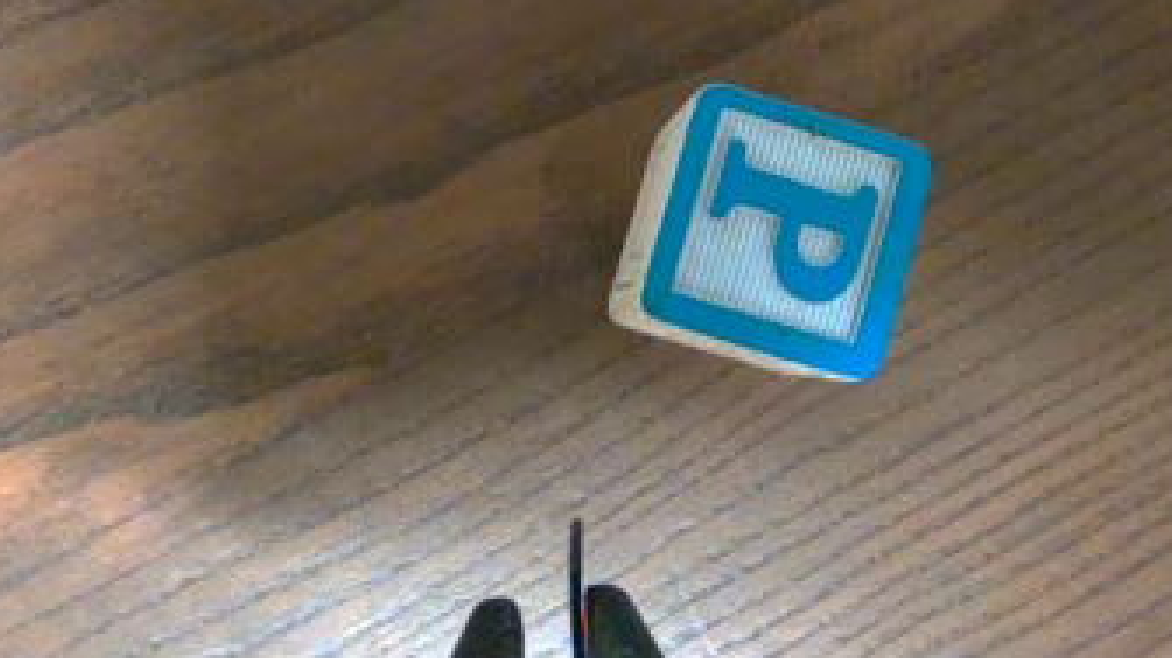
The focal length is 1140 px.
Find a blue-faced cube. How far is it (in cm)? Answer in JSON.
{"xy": [785, 194], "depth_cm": 13.4}
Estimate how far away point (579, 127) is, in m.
0.17
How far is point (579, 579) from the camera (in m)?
0.16
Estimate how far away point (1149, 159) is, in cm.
16.9
